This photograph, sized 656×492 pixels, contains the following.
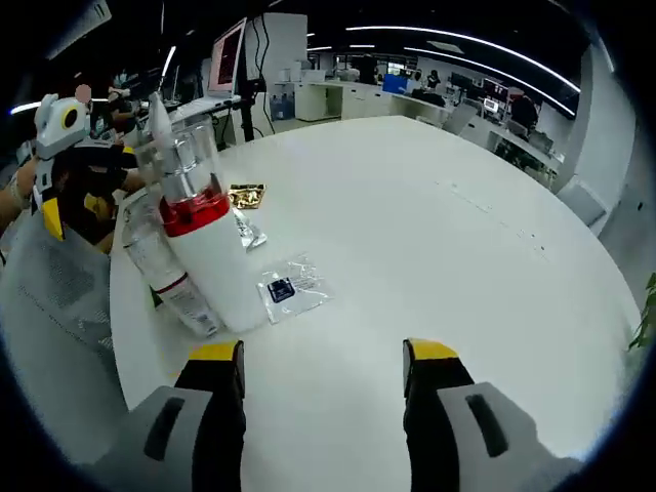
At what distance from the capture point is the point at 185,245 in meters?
0.094

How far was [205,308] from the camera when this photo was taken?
0.459ft

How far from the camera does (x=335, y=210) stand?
29.6 centimetres

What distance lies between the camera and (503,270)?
22.2 cm

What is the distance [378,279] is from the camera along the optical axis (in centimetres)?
21.6

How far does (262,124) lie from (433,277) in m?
2.237

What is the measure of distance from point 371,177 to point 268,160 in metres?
0.220

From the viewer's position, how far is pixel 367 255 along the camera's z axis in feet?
0.783

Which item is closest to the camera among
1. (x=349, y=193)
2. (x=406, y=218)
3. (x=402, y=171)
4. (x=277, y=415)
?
(x=277, y=415)

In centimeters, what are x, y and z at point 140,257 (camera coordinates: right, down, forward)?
(-10.6, 0.7, 9.1)

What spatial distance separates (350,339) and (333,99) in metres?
3.788

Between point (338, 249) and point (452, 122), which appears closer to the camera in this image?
point (338, 249)

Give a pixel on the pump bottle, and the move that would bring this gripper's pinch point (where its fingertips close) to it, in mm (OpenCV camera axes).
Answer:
(203, 246), offset (-75, -55, -27)

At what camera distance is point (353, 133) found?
570 millimetres

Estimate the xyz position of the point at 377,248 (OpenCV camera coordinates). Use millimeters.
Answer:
(61, 3, 247)

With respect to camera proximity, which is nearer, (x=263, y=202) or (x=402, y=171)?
(x=263, y=202)

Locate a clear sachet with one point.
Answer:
[289, 287]

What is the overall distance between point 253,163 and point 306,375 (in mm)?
407

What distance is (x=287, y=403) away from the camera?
131 millimetres
